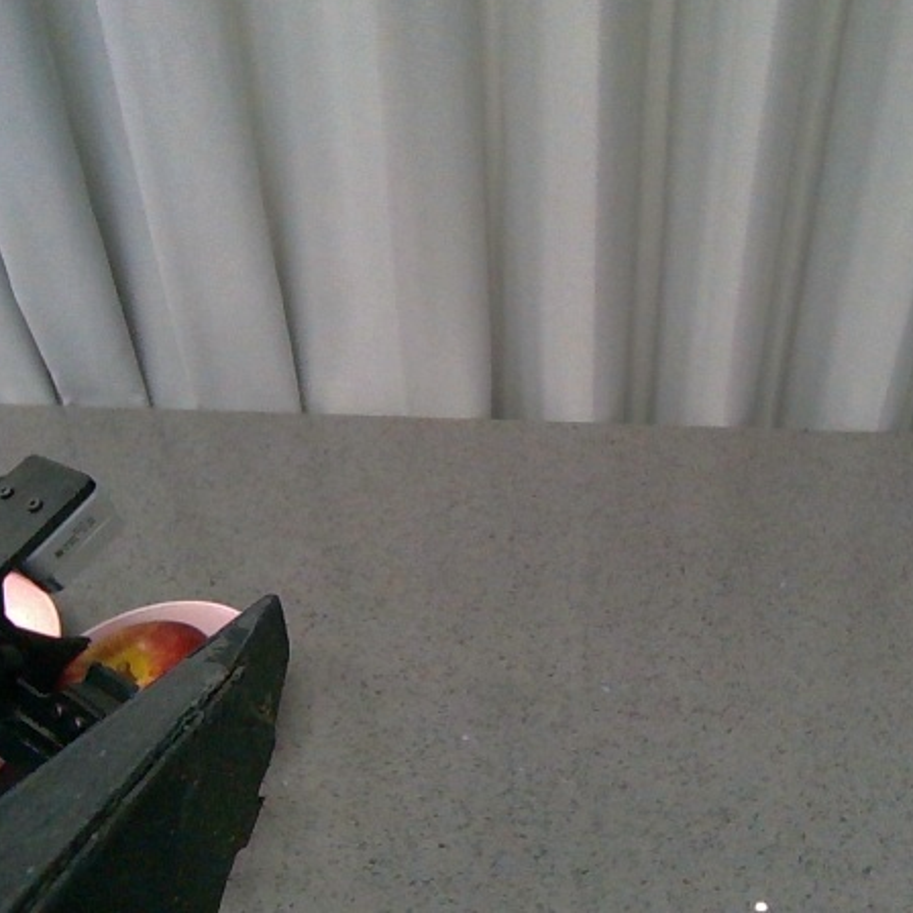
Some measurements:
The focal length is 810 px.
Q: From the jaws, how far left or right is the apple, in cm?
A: left 21.6 cm
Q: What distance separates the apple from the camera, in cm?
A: 42.4 cm
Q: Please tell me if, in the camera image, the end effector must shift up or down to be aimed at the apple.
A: down
